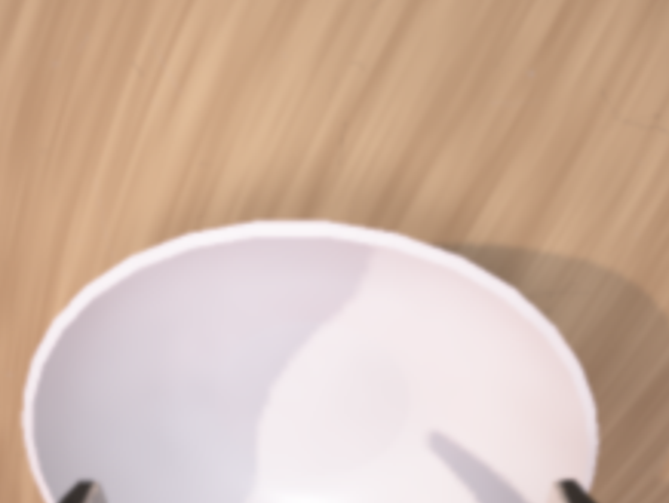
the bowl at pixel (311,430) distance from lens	202 millimeters
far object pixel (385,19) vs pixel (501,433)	Pixel (501,433)
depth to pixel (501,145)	165 millimeters
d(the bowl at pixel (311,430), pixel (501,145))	124 millimeters
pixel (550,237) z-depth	176 millimeters
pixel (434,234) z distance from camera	176 millimeters
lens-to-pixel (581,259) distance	178 millimeters
